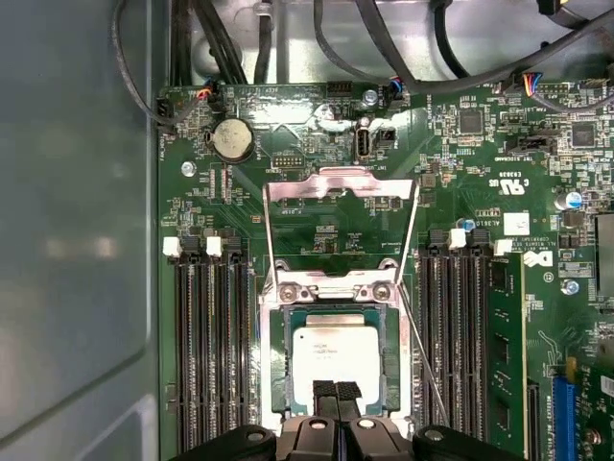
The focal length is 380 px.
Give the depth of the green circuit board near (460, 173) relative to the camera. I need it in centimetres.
19 centimetres
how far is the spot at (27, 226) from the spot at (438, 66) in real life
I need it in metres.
0.21 metres
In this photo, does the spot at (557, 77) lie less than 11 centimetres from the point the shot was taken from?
no
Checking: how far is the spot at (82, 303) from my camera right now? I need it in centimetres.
14 centimetres
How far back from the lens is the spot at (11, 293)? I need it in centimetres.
10 centimetres
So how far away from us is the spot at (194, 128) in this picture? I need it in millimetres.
198 millimetres
